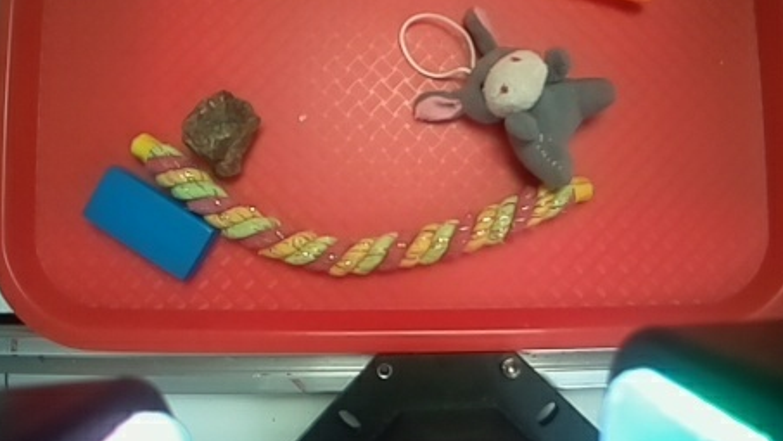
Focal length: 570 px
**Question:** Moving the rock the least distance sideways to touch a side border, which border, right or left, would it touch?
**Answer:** Left.

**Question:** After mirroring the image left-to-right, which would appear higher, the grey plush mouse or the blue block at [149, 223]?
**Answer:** The grey plush mouse.

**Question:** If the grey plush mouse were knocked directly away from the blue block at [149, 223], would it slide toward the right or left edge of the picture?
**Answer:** Right.

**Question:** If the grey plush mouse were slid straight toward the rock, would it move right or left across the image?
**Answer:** Left.

